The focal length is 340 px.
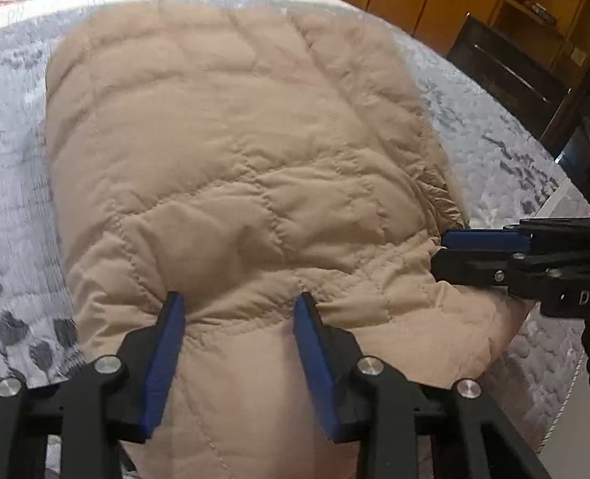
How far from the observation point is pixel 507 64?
886mm

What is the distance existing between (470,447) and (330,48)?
0.813 feet

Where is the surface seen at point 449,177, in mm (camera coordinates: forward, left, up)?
(231, -117, 44)

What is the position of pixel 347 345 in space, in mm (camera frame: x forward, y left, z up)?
(94, -16, -30)

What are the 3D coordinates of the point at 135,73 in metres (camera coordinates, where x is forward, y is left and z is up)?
(0.144, 0.079, 0.086)

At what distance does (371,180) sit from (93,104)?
0.486 ft

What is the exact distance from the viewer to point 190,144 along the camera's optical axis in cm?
13.7

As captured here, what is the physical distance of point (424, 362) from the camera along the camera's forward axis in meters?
0.130

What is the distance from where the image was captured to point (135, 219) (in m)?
0.115

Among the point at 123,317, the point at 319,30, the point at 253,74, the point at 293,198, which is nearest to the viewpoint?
the point at 123,317

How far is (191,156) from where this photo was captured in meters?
0.135

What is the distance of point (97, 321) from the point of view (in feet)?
0.341

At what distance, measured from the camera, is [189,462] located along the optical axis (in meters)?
0.088

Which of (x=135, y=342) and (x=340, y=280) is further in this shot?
(x=340, y=280)

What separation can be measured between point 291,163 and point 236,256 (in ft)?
0.173

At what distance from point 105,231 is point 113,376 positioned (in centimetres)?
6.6

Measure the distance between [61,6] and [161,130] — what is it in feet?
1.784

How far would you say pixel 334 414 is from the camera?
0.070 m

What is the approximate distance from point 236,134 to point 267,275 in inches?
2.61

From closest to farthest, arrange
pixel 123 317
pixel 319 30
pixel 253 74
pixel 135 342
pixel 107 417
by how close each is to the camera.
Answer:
pixel 107 417
pixel 135 342
pixel 123 317
pixel 253 74
pixel 319 30

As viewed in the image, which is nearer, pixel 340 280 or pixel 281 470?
pixel 281 470

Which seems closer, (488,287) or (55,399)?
(55,399)

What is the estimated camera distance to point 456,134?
0.359m
